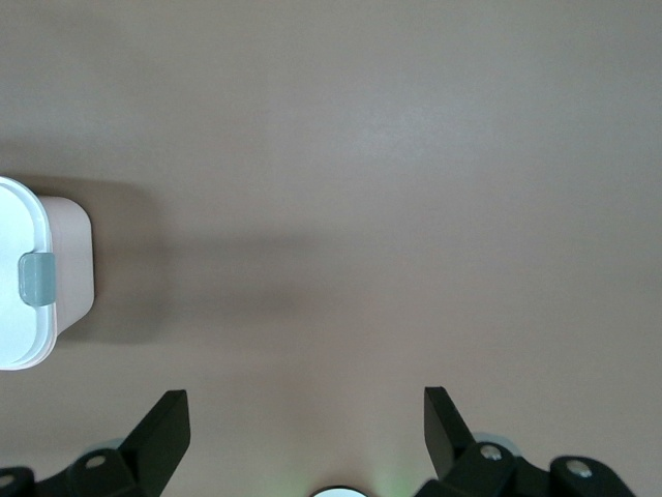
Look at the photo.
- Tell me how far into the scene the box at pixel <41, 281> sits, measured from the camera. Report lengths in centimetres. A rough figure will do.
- The camera is 48 cm from the box at pixel <41, 281>.
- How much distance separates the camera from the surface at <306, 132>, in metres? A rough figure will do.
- That's 0.60 m.
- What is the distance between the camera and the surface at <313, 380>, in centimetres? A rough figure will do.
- Somewhere near 67 cm.
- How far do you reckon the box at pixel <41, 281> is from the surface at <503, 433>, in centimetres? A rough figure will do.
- Around 73 cm.
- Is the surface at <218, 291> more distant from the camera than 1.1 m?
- No.
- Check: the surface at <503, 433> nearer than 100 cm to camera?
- Yes.
